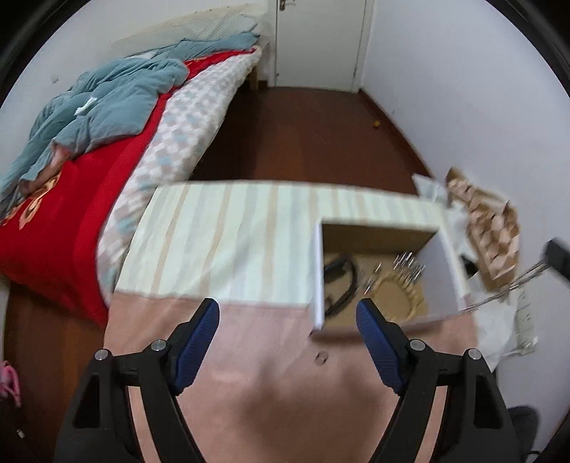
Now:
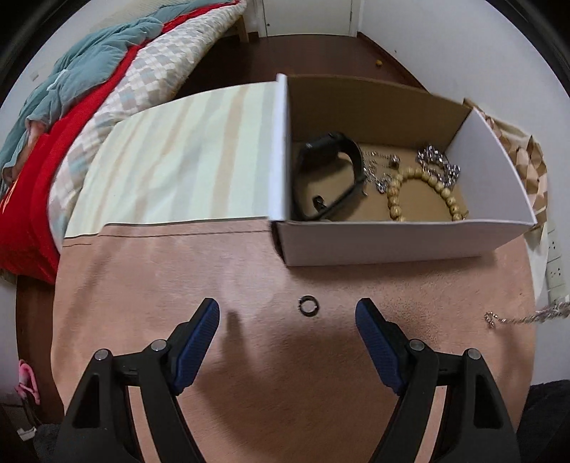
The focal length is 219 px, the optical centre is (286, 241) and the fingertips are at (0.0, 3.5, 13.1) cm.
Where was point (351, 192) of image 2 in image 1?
[349, 295]
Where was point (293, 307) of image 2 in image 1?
[312, 360]
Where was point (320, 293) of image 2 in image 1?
[330, 353]
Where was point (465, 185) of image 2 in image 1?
[424, 280]
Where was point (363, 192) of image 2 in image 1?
[356, 291]
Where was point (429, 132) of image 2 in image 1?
[404, 244]
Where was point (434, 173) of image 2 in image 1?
[402, 276]
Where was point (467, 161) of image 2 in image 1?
[428, 265]
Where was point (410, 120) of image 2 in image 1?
[392, 241]
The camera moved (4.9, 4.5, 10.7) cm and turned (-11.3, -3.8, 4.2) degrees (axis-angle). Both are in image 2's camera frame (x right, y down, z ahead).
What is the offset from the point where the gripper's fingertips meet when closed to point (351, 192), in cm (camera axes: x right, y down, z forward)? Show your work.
In image 1: (349, 295)
Lens distortion: too large to triangulate
Estimated depth ~ 14.9 cm
Right of the camera ~ 4.6 cm
Down from the camera ~ -3.5 cm
From the fingertips = (right, down, depth) - fingertips = (4.6, -3.5, 14.9) - (0.0, 3.5, 13.1) = (4.6, -7.0, 1.8) cm
Between the fingers? no
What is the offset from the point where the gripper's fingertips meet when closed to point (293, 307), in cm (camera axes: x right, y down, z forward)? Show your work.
In image 1: (312, 360)
Lens distortion: too large to triangulate
Estimated depth ~ 13.8 cm
Right of the camera = (x - centre x) * depth / focal length = (293 - 286) * 13.8 / 219 = 0.4 cm
Down from the camera = (y - centre y) * depth / focal length = (307 - 241) * 13.8 / 219 = 4.2 cm
From the fingertips = (right, down, depth) - fingertips = (0.4, 4.2, 13.8) - (0.0, 3.5, 13.1) = (0.4, 0.7, 0.7) cm
Between the fingers? maybe
